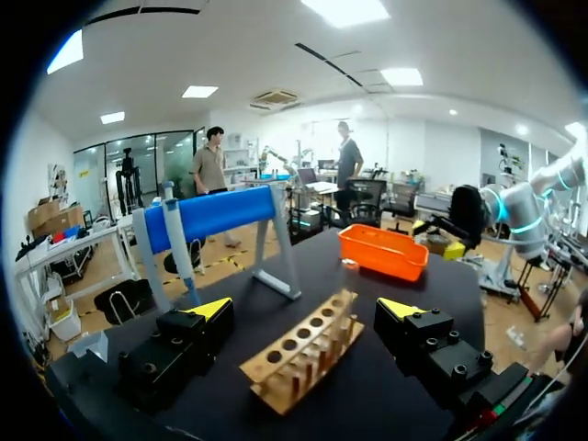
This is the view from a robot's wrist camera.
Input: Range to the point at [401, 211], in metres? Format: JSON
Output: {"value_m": 2.337}
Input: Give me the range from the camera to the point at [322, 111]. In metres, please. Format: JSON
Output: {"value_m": 4.550}
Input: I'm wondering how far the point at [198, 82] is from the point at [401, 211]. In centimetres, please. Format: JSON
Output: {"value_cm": 377.1}
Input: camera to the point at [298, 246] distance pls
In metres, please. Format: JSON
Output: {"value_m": 0.744}
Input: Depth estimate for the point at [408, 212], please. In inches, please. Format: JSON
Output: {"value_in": 90.0}
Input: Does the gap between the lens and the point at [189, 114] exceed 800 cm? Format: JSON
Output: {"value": false}
